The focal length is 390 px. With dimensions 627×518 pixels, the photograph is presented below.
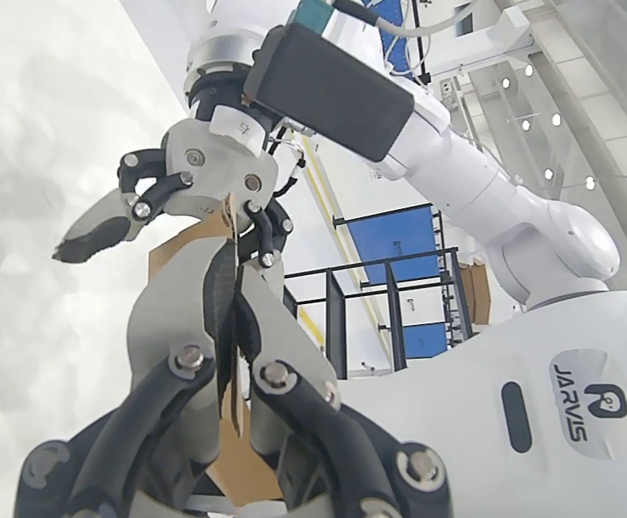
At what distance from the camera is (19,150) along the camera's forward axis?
1.041 feet

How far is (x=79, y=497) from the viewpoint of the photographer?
53mm

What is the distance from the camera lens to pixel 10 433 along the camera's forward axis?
0.267m

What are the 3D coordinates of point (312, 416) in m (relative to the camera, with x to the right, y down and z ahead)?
(0.000, 0.032, 0.079)

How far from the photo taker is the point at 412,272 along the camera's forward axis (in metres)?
3.652

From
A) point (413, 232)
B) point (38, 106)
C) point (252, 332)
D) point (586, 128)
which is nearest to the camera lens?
point (252, 332)

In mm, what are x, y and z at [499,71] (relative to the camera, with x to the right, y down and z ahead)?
(2479, -2519, 5658)

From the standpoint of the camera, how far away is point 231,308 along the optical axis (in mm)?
117

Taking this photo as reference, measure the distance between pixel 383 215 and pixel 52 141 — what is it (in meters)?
3.765

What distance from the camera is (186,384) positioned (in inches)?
3.17

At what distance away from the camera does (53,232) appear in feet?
1.132

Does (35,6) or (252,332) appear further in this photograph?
(35,6)

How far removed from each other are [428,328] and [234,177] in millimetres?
4205

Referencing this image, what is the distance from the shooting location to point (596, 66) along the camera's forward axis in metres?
4.612

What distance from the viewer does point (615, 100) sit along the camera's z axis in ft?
14.911

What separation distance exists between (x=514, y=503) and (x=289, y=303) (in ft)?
7.411

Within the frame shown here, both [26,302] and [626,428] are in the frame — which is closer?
[26,302]

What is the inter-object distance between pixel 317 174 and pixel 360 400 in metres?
3.475

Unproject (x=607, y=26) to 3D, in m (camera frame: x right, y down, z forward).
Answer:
(3.065, -2.420, 4.429)

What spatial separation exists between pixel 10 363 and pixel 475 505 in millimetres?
478

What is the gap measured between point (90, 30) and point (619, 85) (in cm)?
550.4

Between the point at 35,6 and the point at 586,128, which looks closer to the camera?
the point at 35,6

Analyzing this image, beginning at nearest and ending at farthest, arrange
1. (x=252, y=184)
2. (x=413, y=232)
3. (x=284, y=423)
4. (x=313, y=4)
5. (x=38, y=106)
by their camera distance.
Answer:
(x=284, y=423) < (x=313, y=4) < (x=252, y=184) < (x=38, y=106) < (x=413, y=232)
